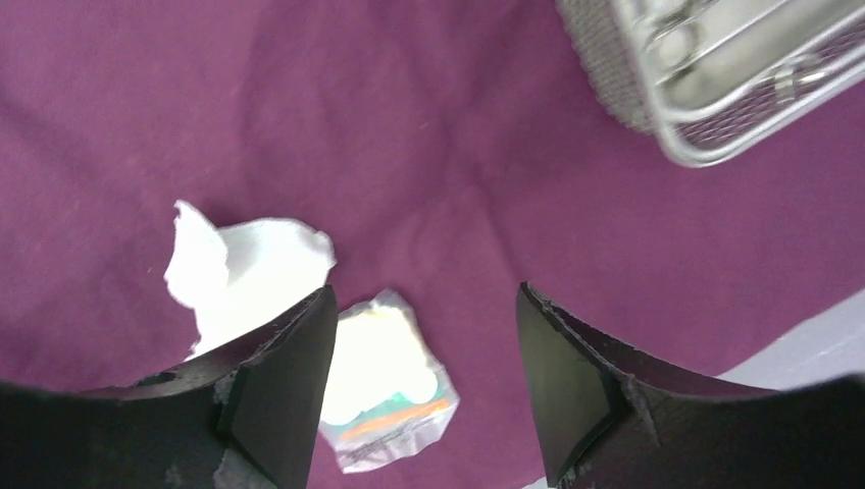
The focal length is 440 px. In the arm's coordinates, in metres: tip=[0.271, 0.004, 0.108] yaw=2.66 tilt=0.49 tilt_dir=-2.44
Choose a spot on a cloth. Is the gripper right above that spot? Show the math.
Cloth: at (395, 121)
Where the gripper would land: (390, 198)
Gap right in the picture ≈ 0.004 m
Gap up in the picture ≈ 0.042 m
Picture right, in the arm's axes = (cos(yaw), sin(yaw)) = (cos(2.66), sin(2.66)) = (-0.886, 0.463)
Picture up, in the arm's axes = (-sin(yaw), cos(yaw)) = (-0.463, -0.886)
Move = gap right × picture right + gap up × picture up = 0.004 × (-0.886, 0.463) + 0.042 × (-0.463, -0.886) = (-0.023, -0.035) m
Target = tip + move = (0.271, 0.004) + (-0.023, -0.035) = (0.248, -0.031) m
Length of the move = √((-0.023)² + (-0.035)²) = 0.042 m
Lined up (within 0.02 m)? 0.042 ≥ 0.02, so no
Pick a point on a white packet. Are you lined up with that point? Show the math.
White packet: at (392, 399)
Where the gripper would land: (390, 198)
Gap right in the picture ≈ -0.005 m
Gap up in the picture ≈ -0.130 m
Picture right, in the arm's axes = (cos(yaw), sin(yaw)) = (cos(2.66), sin(2.66)) = (-0.886, 0.463)
Picture up, in the arm's axes = (-sin(yaw), cos(yaw)) = (-0.463, -0.886)
Move = gap right × picture right + gap up × picture up = -0.005 × (-0.886, 0.463) + (-0.130) × (-0.463, -0.886) = (0.065, 0.113) m
Target = tip + move = (0.271, 0.004) + (0.065, 0.113) = (0.336, 0.117) m
Length of the move = √(0.065² + 0.113²) = 0.130 m
Lined up (within 0.02 m)? 0.130 ≥ 0.02, so no
